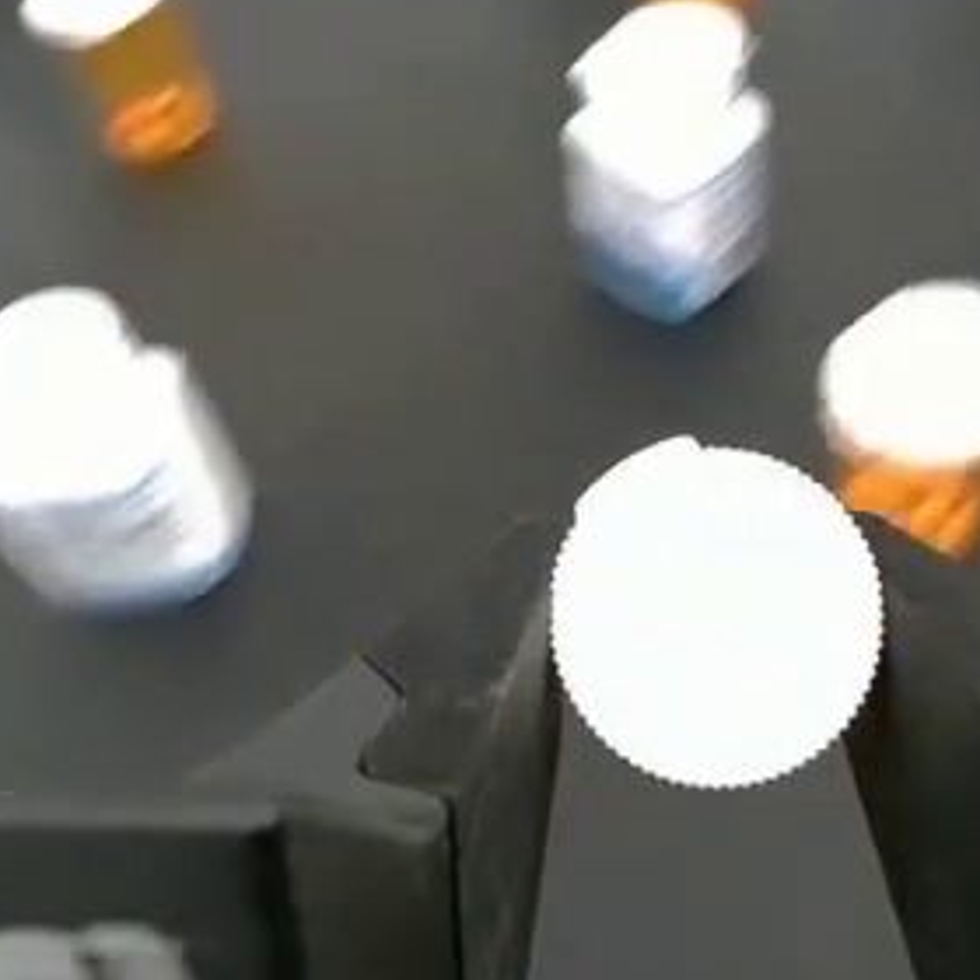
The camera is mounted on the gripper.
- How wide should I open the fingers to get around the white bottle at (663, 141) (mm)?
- about 59 mm
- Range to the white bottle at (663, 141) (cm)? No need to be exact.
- about 32 cm
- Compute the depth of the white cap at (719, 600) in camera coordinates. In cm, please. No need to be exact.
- about 9 cm
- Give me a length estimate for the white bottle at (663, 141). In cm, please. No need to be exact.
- about 10 cm
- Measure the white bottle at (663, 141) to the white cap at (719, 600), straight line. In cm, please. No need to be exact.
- about 24 cm
